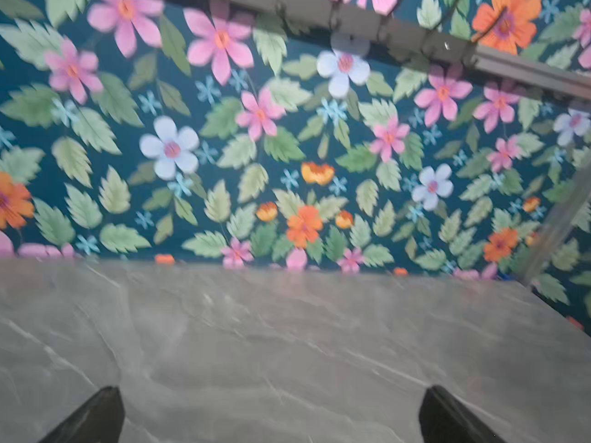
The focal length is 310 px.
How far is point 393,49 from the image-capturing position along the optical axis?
50.7 cm

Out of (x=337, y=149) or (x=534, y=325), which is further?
(x=534, y=325)

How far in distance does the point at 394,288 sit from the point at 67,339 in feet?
1.773

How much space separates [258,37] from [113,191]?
0.313 meters

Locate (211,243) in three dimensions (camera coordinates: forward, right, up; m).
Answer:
(0.558, -0.158, -0.039)

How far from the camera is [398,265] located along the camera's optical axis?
0.704 metres

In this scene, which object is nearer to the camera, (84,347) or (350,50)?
(84,347)

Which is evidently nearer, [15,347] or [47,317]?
[15,347]

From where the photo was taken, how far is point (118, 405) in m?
0.080

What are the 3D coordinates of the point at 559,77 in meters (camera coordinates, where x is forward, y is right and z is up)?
(0.561, 0.444, 0.227)

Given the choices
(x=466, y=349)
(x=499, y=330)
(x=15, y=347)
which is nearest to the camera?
(x=15, y=347)

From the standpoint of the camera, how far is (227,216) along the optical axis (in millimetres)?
547

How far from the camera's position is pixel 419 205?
65.3 centimetres

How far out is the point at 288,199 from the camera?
567 mm

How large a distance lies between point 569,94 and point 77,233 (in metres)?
0.881

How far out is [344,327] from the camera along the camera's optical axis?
19.24 inches

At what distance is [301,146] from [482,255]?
1.731ft

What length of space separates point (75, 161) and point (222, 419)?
1.307ft

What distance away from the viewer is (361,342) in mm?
469

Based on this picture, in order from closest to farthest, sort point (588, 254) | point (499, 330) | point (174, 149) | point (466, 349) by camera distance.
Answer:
point (174, 149), point (466, 349), point (499, 330), point (588, 254)

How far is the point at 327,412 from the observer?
35.6cm

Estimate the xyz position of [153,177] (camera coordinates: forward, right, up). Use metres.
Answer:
(0.484, -0.232, 0.066)

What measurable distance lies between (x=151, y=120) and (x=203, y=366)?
33.6 cm
